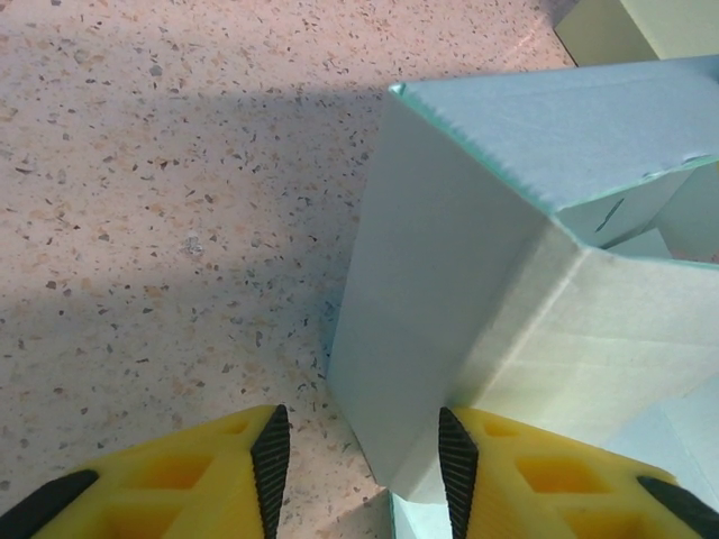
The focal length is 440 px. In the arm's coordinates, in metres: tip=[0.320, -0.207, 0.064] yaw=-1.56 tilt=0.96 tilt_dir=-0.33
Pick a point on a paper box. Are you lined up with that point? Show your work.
Paper box: pixel (490, 300)
Where the gripper would land if lowered vertically: (293, 438)
Error right in the image ≈ 0.006 m
Error up in the image ≈ 0.019 m
Image right, in the arm's axes = (cos(yaw), sin(yaw)) = (cos(-1.56), sin(-1.56)) = (0.011, -1.000)
Image up, in the arm's axes = (-sin(yaw), cos(yaw)) = (1.000, 0.011)
Move = error right × image right + error up × image up = 0.006 × (0.011, -1.000) + 0.019 × (1.000, 0.011) = (0.019, -0.006) m
Target = tip + move = (0.320, -0.207) + (0.019, -0.006) = (0.339, -0.213) m
Length of the move = √(0.019² + (-0.006)²) = 0.01992 m
Lined up (within 0.02 m)? 0.01992 < 0.02, so yes
